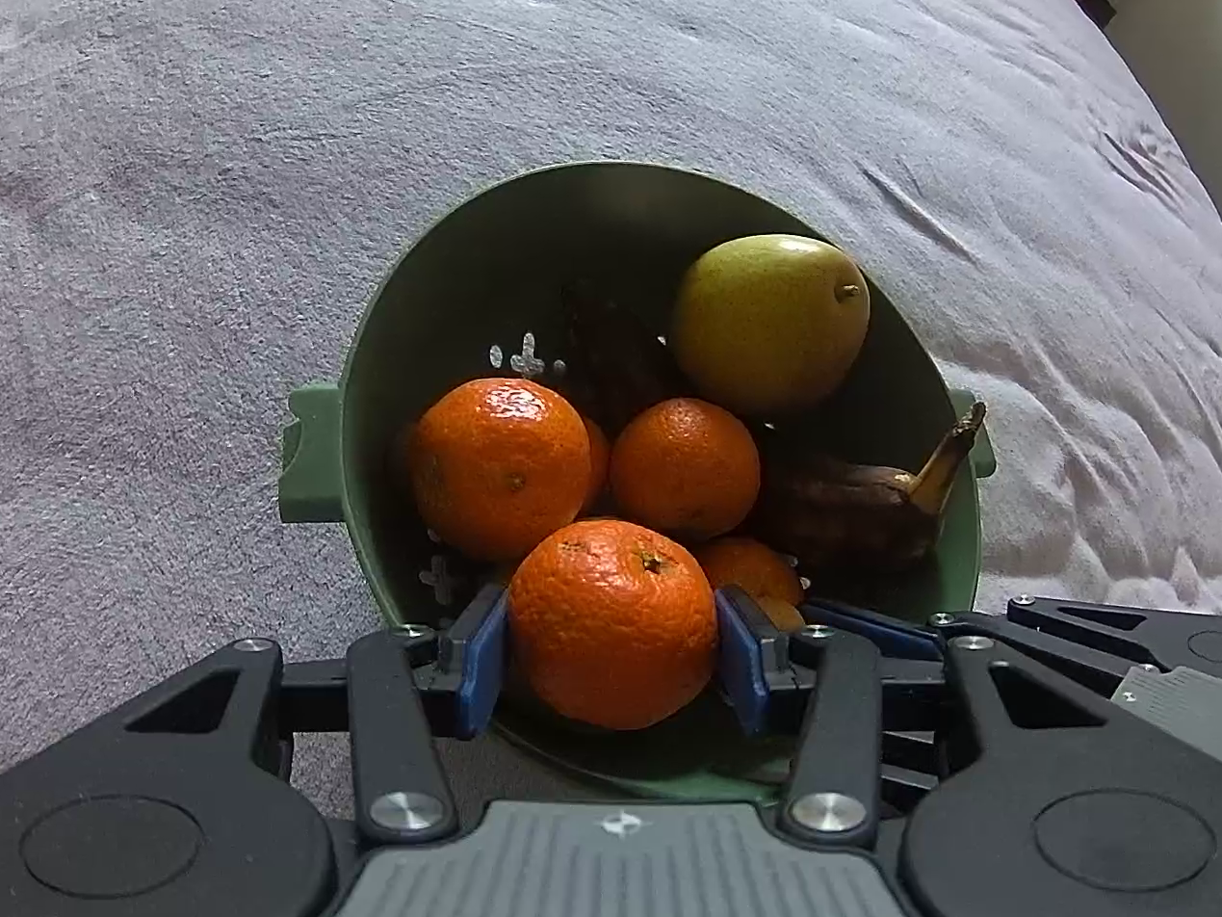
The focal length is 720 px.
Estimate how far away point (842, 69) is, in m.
0.45
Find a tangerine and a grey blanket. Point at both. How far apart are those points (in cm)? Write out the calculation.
Tangerine: pixel (613, 624), depth ≈ 12.7 cm
Grey blanket: pixel (174, 55), depth ≈ 27.5 cm
Gap across the image ≈ 31.7 cm
Depth gap = 27.5 - 12.7 = 14.8 cm
Distance = √(gap across the image² + depth gap²) = √(31.7² + 14.8²) = 35.0 cm
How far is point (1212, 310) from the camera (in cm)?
56.2
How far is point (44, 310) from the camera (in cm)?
20.5
